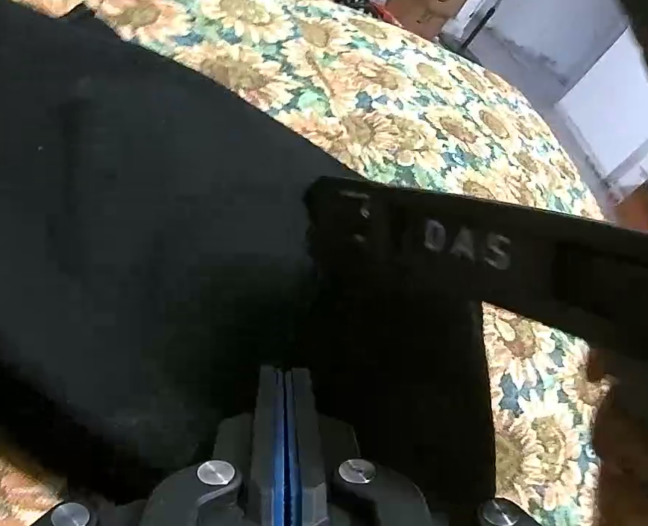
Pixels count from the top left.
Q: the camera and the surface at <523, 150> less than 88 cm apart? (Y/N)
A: Y
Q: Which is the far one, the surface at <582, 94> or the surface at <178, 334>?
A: The surface at <582, 94>
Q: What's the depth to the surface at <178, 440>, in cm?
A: 11.3 cm
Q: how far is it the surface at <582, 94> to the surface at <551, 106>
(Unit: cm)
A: 29.3 cm
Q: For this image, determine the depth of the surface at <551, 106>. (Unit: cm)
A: 307.0 cm
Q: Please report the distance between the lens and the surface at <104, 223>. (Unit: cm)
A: 12.3 cm
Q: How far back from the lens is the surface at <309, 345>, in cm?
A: 14.4 cm
